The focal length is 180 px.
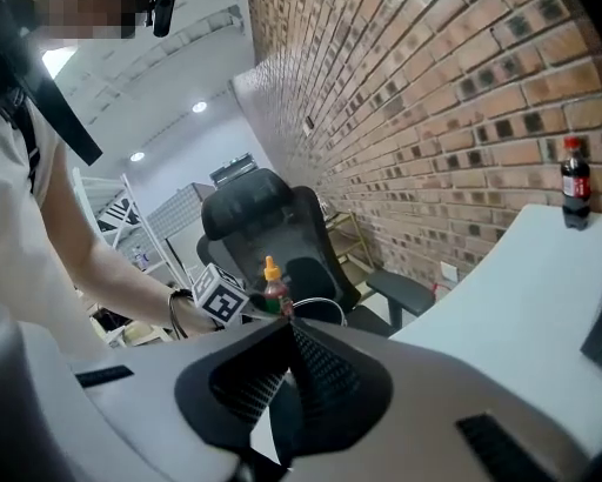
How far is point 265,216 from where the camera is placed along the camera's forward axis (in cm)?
64.1

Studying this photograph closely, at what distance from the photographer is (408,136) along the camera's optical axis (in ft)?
1.695

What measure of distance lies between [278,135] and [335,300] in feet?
8.157

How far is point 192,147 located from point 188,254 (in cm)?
295.6

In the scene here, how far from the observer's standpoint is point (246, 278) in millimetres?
660

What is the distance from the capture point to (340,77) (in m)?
0.597

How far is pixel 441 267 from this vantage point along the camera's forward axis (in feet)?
2.314

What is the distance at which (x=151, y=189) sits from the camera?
3.559m

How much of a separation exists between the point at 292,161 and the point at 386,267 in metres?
1.954

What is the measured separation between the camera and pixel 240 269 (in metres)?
0.655

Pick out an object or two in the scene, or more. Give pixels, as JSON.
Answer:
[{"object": "dark cola bottle", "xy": [574, 181]}]

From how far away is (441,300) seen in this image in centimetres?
24.4

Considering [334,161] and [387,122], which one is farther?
[334,161]

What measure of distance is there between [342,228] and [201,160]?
13.359 feet

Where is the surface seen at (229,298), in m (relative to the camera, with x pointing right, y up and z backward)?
(-0.114, -0.094, -0.270)

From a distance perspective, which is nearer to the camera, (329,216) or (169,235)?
(329,216)

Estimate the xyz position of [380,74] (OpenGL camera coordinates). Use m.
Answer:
(0.284, 0.559, -0.431)

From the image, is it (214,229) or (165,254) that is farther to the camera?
(165,254)
